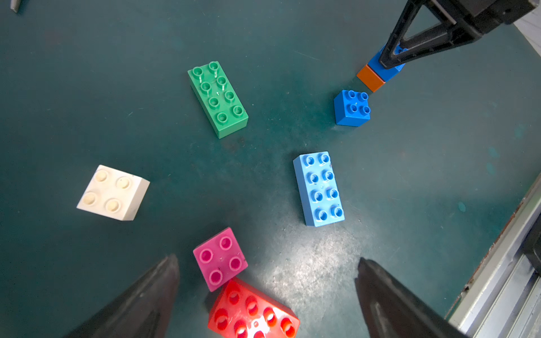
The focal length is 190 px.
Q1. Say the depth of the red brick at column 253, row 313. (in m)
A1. 0.137 meters or so.

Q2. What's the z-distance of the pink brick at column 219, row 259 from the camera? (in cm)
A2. The depth is 14.2 centimeters.

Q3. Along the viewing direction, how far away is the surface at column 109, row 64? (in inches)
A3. 7.0 inches, roughly.

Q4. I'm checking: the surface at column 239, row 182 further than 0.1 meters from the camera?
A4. yep

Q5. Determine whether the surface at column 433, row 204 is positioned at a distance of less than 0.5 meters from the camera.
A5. yep

